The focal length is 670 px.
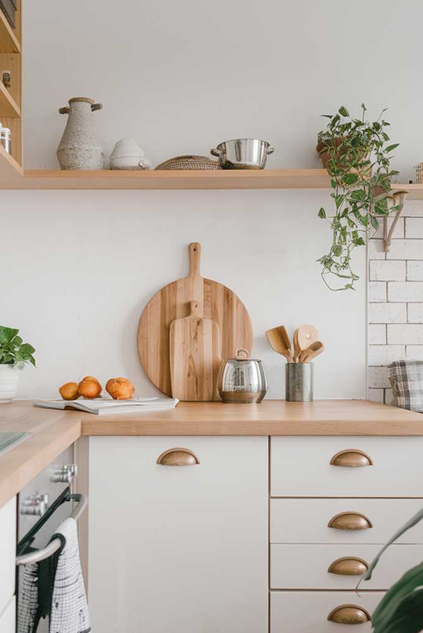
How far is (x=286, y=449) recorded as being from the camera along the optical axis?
6.11ft

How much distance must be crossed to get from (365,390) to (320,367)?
7.6 inches

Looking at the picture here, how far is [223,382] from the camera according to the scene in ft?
7.61

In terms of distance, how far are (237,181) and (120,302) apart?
619 mm

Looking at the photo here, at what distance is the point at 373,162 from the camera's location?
2.37 metres

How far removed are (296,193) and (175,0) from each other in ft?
2.82

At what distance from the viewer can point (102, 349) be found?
249 centimetres

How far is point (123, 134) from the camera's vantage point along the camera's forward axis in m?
2.54

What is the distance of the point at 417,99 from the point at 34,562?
219 centimetres

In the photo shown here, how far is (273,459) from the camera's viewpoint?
6.10ft

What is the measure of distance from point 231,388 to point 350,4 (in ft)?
5.04

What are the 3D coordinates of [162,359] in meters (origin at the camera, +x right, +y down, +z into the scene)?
(-0.18, 0.16, 2.47)

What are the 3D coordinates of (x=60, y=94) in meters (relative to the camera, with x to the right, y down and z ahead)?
(-0.57, -0.84, 2.56)

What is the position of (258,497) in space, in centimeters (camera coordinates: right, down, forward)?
(13, 51, 185)

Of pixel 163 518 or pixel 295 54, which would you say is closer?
pixel 163 518

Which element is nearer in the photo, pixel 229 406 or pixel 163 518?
pixel 163 518

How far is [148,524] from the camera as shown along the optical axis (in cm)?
184

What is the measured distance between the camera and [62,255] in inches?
98.7

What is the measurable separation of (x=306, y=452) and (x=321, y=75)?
1499 mm

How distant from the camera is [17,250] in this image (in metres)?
2.50
